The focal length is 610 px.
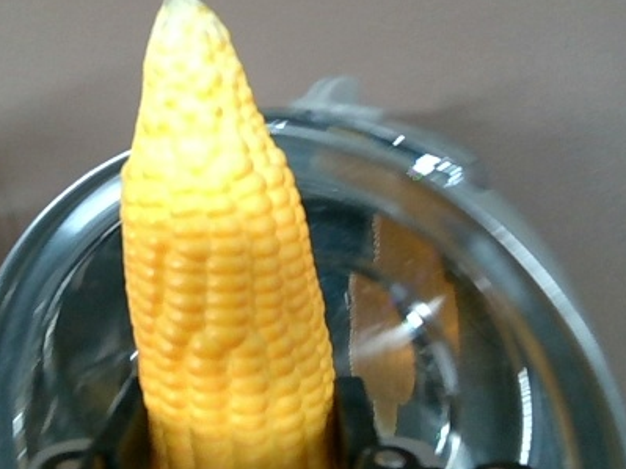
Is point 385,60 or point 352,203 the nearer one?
point 352,203

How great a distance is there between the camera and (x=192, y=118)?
11.7 cm

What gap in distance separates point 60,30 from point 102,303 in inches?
9.61

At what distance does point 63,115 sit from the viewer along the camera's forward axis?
0.368m

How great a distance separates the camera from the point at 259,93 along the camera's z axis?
0.331 m

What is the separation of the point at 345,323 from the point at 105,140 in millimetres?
215

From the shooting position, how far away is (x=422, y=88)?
307mm

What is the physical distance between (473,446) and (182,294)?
12.9 centimetres

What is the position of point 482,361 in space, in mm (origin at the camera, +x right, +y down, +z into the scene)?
(53, 39, 196)

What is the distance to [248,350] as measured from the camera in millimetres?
129

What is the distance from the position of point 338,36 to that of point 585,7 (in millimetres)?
121

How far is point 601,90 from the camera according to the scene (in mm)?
284

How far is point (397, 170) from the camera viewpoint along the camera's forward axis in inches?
6.62

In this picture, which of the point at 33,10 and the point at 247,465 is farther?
the point at 33,10

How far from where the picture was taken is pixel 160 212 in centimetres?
12.0

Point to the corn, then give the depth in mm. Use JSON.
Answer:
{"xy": [228, 339], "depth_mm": 127}

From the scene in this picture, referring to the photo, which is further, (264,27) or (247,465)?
(264,27)

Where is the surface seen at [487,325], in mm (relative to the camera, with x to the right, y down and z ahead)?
(51, 26, 183)
